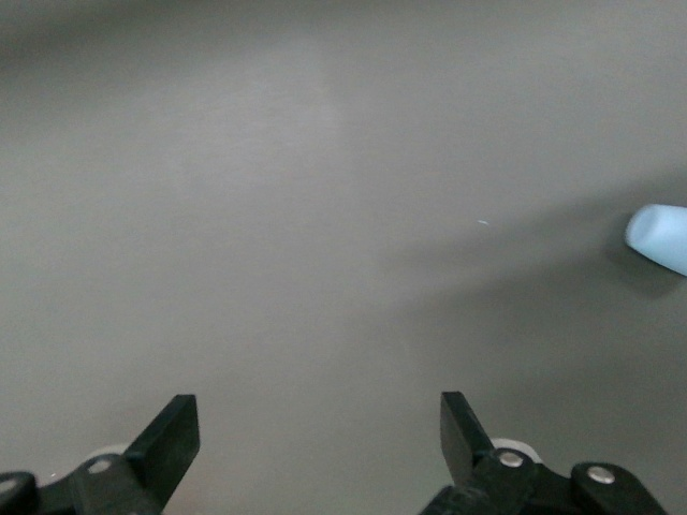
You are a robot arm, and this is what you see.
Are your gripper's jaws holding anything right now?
No, they're empty.
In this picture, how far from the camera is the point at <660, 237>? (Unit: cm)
45 centimeters
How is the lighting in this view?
The lighting is dim and uneven, with soft shadows falling across the grey surface.
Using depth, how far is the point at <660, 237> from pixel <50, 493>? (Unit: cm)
55 centimeters
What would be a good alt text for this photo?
A robot's open black gripper above a plain grey surface, with a pale blue object partly in view at the right edge.
